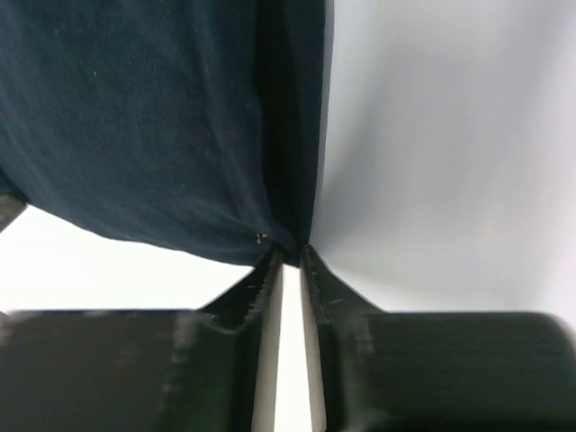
1. What's the distance to pixel (x=132, y=288) from the camera position? Tell me briefly.
265 millimeters or so.
2. What's the distance to the navy cloth @ (x=135, y=117) from the camera position? Tell me briefly.
163 millimeters or so.
3. What's the distance to pixel (x=160, y=186) from the camera position? Tell me briefly.
175 millimeters or so.
4. What's the distance to pixel (x=235, y=44) from the camera position? Tell me briefly.
124 millimeters or so.
5. What's the distance to pixel (x=402, y=15) from the camera position? Tell me briefly.
107 millimeters or so.
